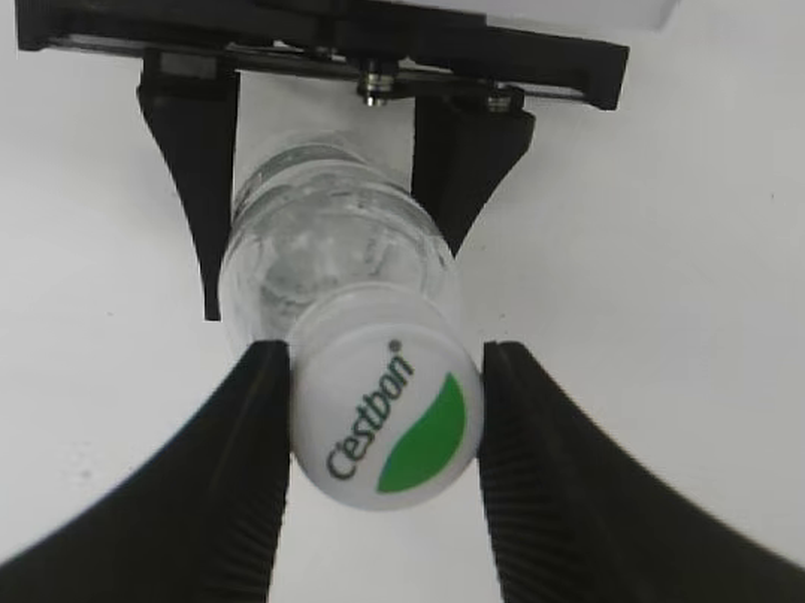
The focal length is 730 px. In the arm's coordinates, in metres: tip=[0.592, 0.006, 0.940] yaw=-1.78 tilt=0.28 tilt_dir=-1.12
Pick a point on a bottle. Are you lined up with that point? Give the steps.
Bottle: at (336, 267)
Where the gripper would land: (387, 400)
Error right in the picture ≈ -0.002 m
Error up in the picture ≈ 0.012 m
Picture right, in the arm's axes = (cos(yaw), sin(yaw)) = (cos(-1.78), sin(-1.78)) = (-0.208, -0.978)
Picture up, in the arm's axes = (-sin(yaw), cos(yaw)) = (0.978, -0.208)
Move = error right · picture right + error up · picture up = -0.002 · (-0.208, -0.978) + 0.012 · (0.978, -0.208) = (0.012, -0.001) m
Target = tip + move = (0.592, 0.006) + (0.012, -0.001) = (0.604, 0.005) m
Distance to move = √(0.012² + (-0.001)²) = 0.012 m
Lined up (within 0.02 m)? 0.012 < 0.02, so yes
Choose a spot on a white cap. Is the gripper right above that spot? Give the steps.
White cap: at (386, 387)
Where the gripper would land: (387, 400)
Error right in the picture ≈ -0.002 m
Error up in the picture ≈ 0.007 m
Picture right, in the arm's axes = (cos(yaw), sin(yaw)) = (cos(-1.78), sin(-1.78)) = (-0.208, -0.978)
Picture up, in the arm's axes = (-sin(yaw), cos(yaw)) = (0.978, -0.208)
Move = error right · picture right + error up · picture up = -0.002 · (-0.208, -0.978) + 0.007 · (0.978, -0.208) = (0.007, 0.000) m
Target = tip + move = (0.592, 0.006) + (0.007, 0.000) = (0.599, 0.006) m
Distance to move = √(0.007² + 0.000²) = 0.007 m
Lined up (within 0.02 m)? 0.007 < 0.02, so yes
